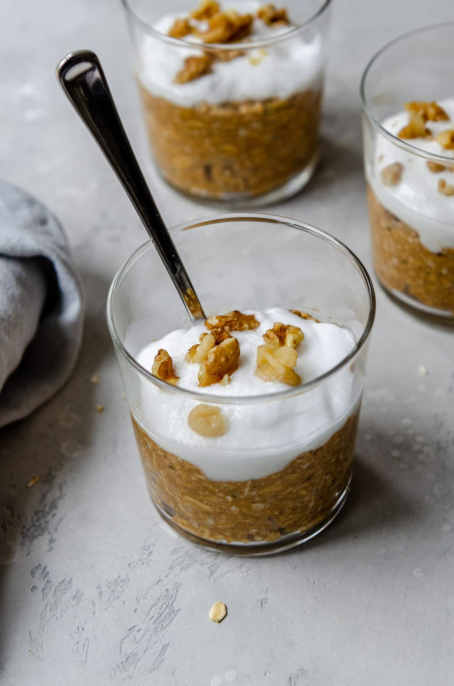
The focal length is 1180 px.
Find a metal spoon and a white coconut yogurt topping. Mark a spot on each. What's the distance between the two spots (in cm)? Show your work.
Metal spoon: at (122, 159), depth ≈ 36.8 cm
White coconut yogurt topping: at (262, 418), depth ≈ 35.0 cm
Difference across the image ≈ 9.1 cm
Depth difference = 36.8 - 35.0 = 1.8 cm
Straight-line distance = √(difference across the image² + depth difference²) = √(9.1² + 1.8²) = 9.3 cm
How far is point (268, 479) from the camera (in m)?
0.36
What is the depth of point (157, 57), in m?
0.51
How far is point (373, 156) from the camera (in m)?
0.47
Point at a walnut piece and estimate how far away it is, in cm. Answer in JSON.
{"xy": [232, 321], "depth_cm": 38.7}
